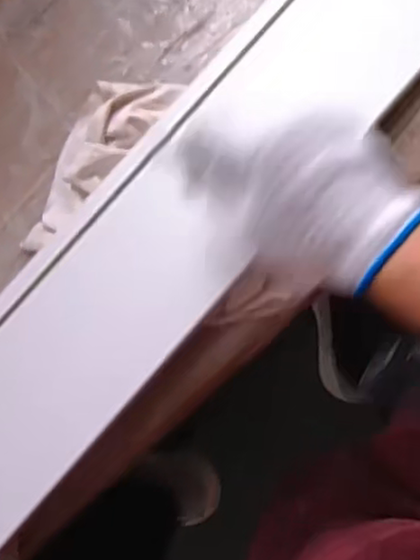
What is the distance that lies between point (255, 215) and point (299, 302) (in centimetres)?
11.8

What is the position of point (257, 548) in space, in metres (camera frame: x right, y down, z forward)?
(0.045, 0.251, 0.626)

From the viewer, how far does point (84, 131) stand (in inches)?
20.00

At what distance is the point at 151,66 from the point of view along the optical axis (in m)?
0.519

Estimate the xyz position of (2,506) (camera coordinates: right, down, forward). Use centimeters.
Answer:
(-13.6, 14.9, 44.9)

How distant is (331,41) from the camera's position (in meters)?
0.469

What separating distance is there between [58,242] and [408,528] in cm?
32.5

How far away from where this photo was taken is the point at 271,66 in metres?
0.471

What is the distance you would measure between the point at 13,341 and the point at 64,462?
0.090 metres

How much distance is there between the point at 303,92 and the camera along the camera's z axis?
459 mm

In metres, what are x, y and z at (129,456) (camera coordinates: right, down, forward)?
(-0.057, 0.124, 0.477)

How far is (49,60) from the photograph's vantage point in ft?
1.750

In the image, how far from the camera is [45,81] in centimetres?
53.1

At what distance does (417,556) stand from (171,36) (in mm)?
424

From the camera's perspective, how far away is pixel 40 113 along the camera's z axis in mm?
530

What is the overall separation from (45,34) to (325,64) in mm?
223

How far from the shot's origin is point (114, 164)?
48.3cm

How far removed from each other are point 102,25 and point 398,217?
1.003ft
